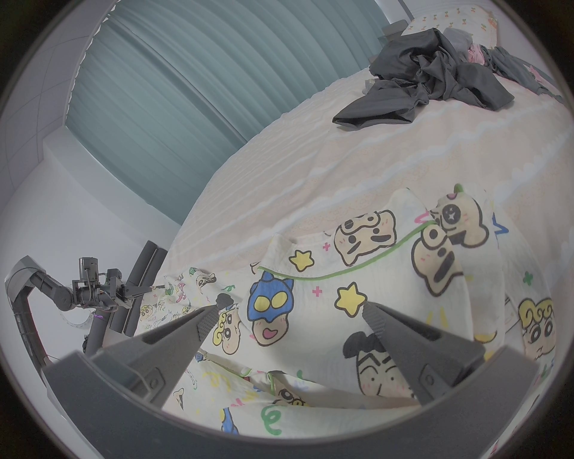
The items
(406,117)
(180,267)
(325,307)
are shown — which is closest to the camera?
(325,307)

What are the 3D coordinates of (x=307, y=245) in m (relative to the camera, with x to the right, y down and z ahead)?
(0.020, 0.015, 0.145)

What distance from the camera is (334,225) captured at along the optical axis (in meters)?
0.14

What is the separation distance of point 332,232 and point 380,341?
0.10 metres

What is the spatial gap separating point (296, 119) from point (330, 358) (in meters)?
0.70

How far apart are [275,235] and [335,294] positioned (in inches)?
3.13

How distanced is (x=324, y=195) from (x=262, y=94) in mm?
1345

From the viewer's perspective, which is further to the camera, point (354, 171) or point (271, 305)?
point (354, 171)

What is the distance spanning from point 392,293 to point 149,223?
8.219ft

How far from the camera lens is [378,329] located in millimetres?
66

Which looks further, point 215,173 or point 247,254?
point 215,173

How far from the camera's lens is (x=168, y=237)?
187.1 cm

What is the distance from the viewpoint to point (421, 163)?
113mm

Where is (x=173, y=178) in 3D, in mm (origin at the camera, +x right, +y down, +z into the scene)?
(-1325, -601, 1520)

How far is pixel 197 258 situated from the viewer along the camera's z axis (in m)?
0.33

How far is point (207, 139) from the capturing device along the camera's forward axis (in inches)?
48.88

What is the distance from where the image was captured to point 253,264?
17.6cm

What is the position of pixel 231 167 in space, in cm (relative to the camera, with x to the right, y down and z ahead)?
(-30.9, -34.9, 80.0)

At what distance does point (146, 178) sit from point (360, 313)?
7.608ft

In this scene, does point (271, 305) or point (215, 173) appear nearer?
point (271, 305)

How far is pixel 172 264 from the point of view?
1.578 feet

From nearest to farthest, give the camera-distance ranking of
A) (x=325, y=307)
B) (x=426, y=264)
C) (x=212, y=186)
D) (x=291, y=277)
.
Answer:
(x=426, y=264) → (x=325, y=307) → (x=291, y=277) → (x=212, y=186)

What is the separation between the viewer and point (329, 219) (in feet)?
0.50
